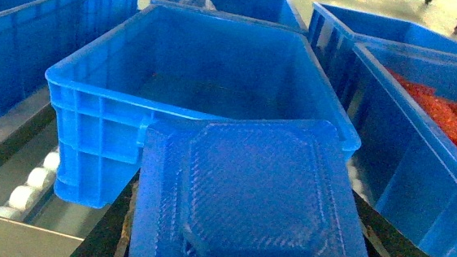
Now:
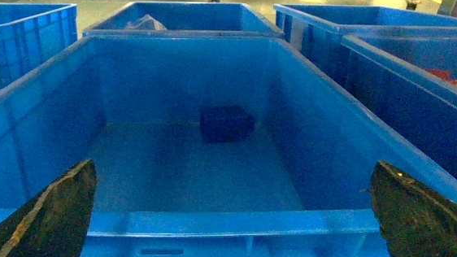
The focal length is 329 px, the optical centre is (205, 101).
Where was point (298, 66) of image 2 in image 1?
[306, 58]
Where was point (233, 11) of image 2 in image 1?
[275, 2]
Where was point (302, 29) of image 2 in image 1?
[329, 30]
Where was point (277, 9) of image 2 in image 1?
[315, 7]
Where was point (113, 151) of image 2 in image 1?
[157, 94]
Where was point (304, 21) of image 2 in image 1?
[331, 23]
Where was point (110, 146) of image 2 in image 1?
[155, 90]
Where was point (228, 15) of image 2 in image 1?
[270, 4]
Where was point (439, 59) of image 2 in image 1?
[431, 78]
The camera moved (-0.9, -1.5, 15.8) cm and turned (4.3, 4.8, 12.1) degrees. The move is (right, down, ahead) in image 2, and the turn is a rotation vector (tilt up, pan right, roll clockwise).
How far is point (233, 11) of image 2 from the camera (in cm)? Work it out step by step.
Same point in image 1: (275, 2)
Lens distortion: small
Without the rotation = (275, 2) rotated by (-4.3, -4.8, -12.1) degrees = (227, 20)
Disparity in y = 20 - 11 = 9 px, too small to triangulate
Estimated depth ≈ 97.2 cm
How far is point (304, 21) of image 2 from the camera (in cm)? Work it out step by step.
Same point in image 1: (331, 23)
Lens distortion: small
Without the rotation = (331, 23) rotated by (-4.3, -4.8, -12.1) degrees = (283, 29)
Disparity in x = 283 - 304 = -21 px
Pixels from centre = 283 - 205 = 78 px
Depth = (focal length × move right - pixels from centre × move ahead) / disparity = (329 × (-0.9) - 78 × 15.8) / (-21) = (-296.1 - 1232.4) / (-21) = -1528.5 / (-21) = 72.8 cm
